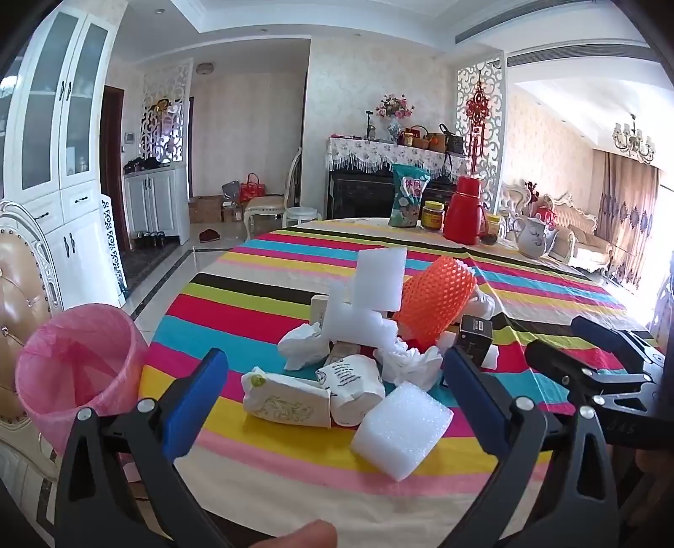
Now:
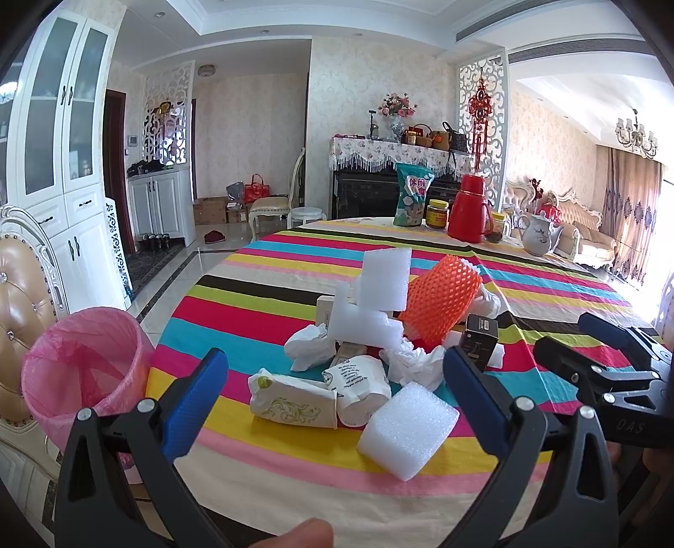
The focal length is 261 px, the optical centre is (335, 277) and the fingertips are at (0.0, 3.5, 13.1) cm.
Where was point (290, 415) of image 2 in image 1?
[283, 414]
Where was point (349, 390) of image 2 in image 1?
[343, 389]
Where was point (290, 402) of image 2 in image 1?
[283, 400]
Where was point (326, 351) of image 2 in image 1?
[320, 350]
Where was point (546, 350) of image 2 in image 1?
[537, 352]
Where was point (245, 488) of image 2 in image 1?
[239, 486]
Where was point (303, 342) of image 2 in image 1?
[297, 341]
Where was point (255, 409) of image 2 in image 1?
[248, 407]
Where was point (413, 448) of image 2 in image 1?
[407, 448]
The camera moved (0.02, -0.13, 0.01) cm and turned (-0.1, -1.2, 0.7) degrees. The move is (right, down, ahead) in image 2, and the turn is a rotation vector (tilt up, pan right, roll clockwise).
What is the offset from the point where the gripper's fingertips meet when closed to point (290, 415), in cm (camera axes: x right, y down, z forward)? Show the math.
In image 1: (283, 414)
Lens distortion: too large to triangulate
Depth: about 21.8 cm
Right of the camera: about -4.3 cm
Down from the camera: about 13.0 cm
From the fingertips = (right, down, depth) - fingertips = (-4.3, 13.0, 21.8) - (0.0, 3.5, 13.1) = (-4.3, 9.5, 8.7) cm
Between the fingers? no
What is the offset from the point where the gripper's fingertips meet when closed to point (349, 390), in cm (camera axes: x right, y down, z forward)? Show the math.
In image 1: (343, 389)
Lens distortion: small
With the camera's turn undone = (343, 389) rotated by (0.1, 1.2, -0.7) degrees = (350, 388)
Disparity in y = 388 - 390 = -2 px, too small to triangulate
Depth: about 22.0 cm
Right of the camera: about 1.2 cm
Down from the camera: about 10.2 cm
From the fingertips = (right, down, depth) - fingertips = (1.2, 10.2, 22.0) - (0.0, 3.5, 13.1) = (1.2, 6.7, 8.9) cm
Between the fingers? no
